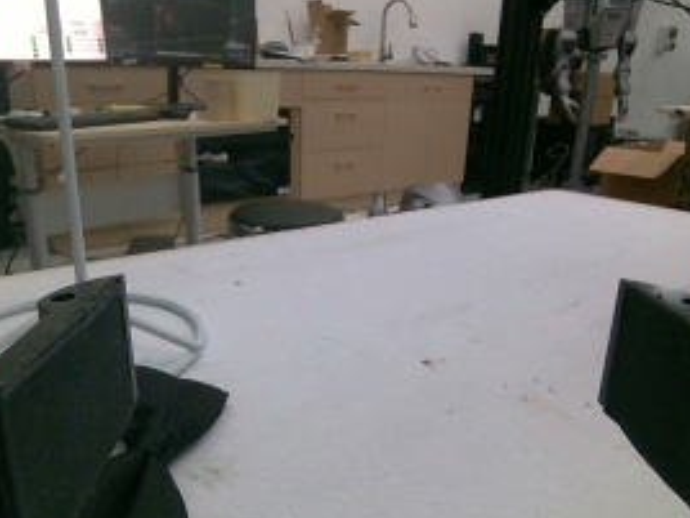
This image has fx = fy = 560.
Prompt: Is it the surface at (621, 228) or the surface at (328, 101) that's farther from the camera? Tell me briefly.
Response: Probably the surface at (328, 101).

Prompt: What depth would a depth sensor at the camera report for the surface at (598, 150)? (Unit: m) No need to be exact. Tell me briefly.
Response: Somewhere near 3.8 m.

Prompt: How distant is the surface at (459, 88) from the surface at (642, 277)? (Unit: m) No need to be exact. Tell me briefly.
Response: Just about 3.3 m.

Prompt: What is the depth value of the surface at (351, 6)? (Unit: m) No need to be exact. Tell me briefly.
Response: Looks like 3.3 m.

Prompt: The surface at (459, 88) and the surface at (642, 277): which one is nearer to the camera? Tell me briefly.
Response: The surface at (642, 277), I think.

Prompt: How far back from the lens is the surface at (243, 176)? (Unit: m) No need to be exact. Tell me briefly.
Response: Somewhere near 2.9 m.

